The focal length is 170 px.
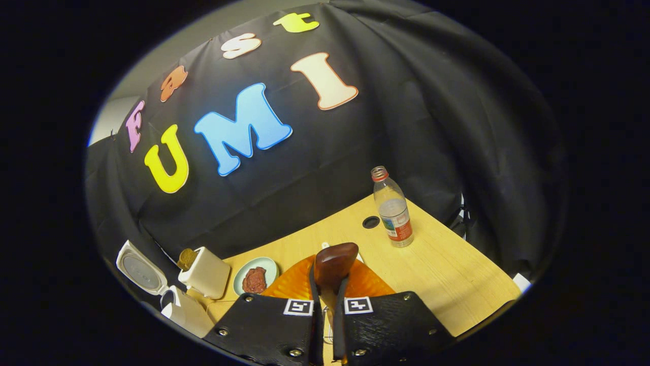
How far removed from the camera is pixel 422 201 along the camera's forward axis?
1.911 ft

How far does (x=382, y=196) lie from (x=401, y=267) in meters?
0.171

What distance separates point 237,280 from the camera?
0.398m

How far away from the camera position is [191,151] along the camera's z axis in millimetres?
481

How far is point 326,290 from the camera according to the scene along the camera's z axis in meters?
0.093

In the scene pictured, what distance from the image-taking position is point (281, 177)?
564 millimetres

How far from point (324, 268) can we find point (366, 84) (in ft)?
2.150

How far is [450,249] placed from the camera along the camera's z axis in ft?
0.763

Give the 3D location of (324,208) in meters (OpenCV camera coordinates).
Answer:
(-0.007, 0.097, 0.614)

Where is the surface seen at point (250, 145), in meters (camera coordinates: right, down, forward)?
(-0.270, -0.164, 0.520)

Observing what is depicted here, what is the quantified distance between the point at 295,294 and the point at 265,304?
22 mm

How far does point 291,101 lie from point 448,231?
0.634m

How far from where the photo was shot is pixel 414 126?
49.5 centimetres

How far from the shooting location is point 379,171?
0.271m

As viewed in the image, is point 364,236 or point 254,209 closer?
point 364,236

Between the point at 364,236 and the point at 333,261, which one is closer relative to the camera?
the point at 333,261

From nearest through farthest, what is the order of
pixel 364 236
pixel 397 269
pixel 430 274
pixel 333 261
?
pixel 333 261 < pixel 430 274 < pixel 397 269 < pixel 364 236

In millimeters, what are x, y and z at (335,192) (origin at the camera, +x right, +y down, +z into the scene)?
(33, 27, 600)

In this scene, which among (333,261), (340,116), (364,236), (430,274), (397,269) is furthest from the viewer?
(340,116)

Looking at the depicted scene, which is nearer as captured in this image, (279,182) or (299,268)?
(299,268)

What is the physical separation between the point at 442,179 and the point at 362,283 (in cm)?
61.3

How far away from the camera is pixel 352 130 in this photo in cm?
54.1

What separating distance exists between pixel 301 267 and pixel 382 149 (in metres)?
0.562
